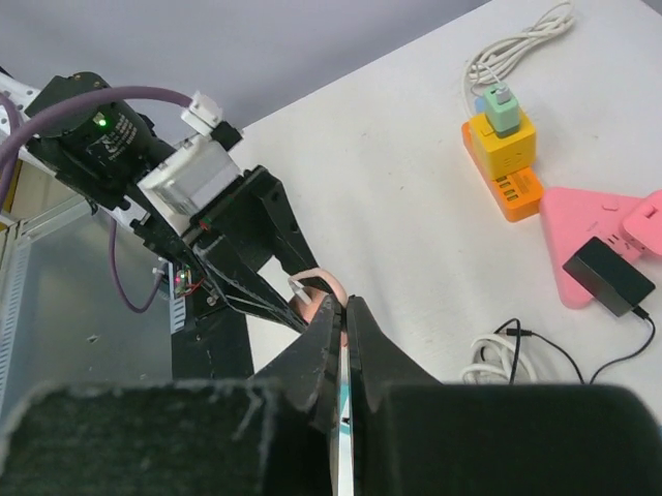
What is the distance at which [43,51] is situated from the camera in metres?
0.711

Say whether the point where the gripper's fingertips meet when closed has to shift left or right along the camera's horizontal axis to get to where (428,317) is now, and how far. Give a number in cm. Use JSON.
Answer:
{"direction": "right", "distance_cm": 11.1}

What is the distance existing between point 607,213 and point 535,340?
156mm

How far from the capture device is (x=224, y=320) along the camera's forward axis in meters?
0.641

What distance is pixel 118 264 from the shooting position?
79.4cm

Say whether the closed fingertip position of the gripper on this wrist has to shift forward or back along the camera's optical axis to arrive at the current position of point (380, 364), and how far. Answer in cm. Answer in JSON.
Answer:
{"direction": "back", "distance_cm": 6.3}

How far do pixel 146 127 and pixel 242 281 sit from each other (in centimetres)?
13.2

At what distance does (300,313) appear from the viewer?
34.9cm

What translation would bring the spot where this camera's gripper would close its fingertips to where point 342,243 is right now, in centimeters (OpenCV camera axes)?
(1.2, -2.6, 47.7)

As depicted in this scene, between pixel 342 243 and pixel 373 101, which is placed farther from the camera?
pixel 373 101

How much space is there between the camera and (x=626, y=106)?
553 millimetres

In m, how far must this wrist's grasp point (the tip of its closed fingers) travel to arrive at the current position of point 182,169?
0.158

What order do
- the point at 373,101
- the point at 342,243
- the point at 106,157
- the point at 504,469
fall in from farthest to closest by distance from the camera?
the point at 373,101
the point at 342,243
the point at 106,157
the point at 504,469

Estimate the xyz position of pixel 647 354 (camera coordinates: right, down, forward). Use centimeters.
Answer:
(31.0, 10.5, 42.0)

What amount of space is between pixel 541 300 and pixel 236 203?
0.355m

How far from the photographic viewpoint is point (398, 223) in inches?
23.80

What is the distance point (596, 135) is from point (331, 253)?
376mm

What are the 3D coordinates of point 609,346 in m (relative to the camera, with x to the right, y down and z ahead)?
(0.282, 0.100, 0.436)

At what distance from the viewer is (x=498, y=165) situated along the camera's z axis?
0.519 metres

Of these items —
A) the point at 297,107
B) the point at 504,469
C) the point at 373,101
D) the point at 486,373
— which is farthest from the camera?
the point at 297,107

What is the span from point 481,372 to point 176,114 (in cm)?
70.8

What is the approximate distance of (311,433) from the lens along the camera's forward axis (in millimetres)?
47

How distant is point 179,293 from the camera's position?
27.62 inches

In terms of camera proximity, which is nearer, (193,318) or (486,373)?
(486,373)

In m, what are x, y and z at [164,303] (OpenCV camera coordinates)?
(-0.258, 0.086, 0.705)

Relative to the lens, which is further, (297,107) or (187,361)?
(297,107)
